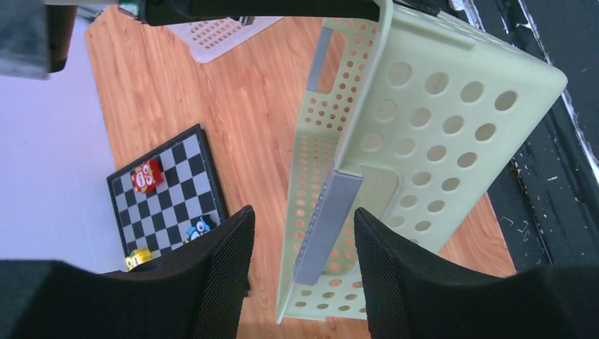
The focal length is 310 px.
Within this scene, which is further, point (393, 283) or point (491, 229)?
point (491, 229)

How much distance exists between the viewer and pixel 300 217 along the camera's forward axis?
0.261 m

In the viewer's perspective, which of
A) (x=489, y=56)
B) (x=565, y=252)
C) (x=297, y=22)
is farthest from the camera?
(x=297, y=22)

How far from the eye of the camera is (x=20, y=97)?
600mm

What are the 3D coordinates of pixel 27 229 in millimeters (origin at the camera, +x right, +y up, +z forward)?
(-504, -103, 548)

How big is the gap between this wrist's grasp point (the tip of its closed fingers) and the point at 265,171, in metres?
0.366

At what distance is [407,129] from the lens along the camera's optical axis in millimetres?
119

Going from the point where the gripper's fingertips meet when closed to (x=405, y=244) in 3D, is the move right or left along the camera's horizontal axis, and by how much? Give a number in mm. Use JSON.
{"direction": "right", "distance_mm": 32}

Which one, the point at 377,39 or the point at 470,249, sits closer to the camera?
the point at 377,39

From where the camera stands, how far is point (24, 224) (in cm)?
54.5

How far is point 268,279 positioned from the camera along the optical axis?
516mm

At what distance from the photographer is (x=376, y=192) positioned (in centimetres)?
14.0

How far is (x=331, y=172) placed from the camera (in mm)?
124

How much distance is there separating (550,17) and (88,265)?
83.7 cm

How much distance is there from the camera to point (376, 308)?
0.102 meters

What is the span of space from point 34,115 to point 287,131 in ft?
1.760

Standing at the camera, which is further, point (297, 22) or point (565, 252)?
point (297, 22)

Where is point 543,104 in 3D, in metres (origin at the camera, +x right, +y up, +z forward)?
(0.095, 0.027, 0.119)

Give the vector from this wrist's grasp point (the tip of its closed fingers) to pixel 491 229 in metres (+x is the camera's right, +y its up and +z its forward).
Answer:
(0.223, -0.049, 0.209)

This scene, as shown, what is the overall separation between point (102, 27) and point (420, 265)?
2.910ft

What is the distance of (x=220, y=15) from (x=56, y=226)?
687 mm

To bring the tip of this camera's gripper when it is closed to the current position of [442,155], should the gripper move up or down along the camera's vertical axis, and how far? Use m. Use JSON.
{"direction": "up", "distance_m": 0.026}

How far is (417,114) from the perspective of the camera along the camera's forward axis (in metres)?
0.116

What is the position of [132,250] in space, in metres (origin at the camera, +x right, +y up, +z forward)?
(-0.375, -0.169, 0.658)

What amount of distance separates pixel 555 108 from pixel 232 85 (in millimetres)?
456

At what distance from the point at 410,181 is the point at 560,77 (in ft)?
0.224

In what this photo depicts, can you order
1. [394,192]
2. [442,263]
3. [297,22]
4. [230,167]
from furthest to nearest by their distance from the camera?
[230,167] > [297,22] > [394,192] > [442,263]
